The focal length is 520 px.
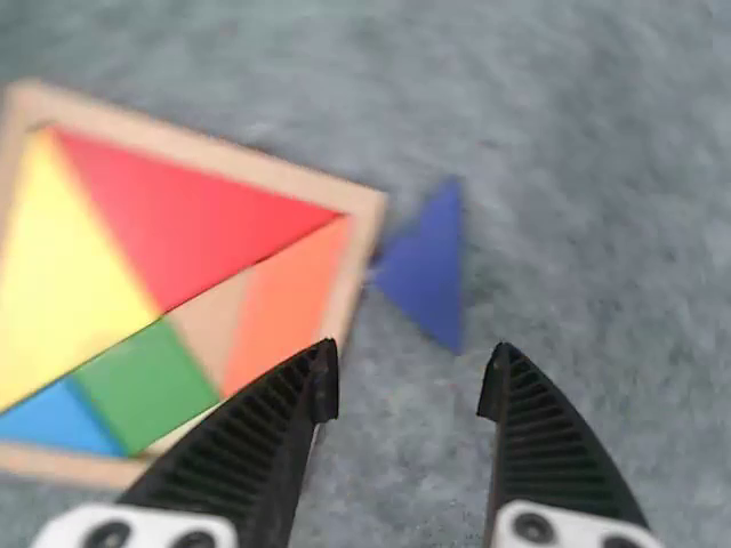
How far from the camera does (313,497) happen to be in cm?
20.5

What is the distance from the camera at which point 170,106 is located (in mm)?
177

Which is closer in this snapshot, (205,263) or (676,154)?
(205,263)

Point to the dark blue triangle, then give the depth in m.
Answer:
(428,268), 0.194 m

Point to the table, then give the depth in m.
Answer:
(594, 137), 0.200 m

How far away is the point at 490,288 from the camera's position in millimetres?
203

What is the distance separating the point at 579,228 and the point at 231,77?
0.14 metres

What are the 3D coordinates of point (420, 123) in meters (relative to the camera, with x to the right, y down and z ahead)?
(0.022, -0.053, 0.189)

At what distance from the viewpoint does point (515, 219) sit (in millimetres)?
200

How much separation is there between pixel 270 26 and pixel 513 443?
0.15m

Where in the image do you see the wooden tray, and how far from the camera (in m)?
(363, 210), 0.186 m

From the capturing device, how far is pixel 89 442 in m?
0.18

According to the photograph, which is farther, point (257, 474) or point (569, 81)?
point (569, 81)

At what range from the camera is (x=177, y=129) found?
0.17 metres

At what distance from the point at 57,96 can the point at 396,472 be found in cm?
18.2

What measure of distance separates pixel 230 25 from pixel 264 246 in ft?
0.25

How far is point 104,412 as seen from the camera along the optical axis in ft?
0.60

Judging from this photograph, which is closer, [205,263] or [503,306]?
[205,263]

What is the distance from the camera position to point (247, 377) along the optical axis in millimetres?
190

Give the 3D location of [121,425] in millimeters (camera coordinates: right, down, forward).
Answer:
(-85, 56, 186)
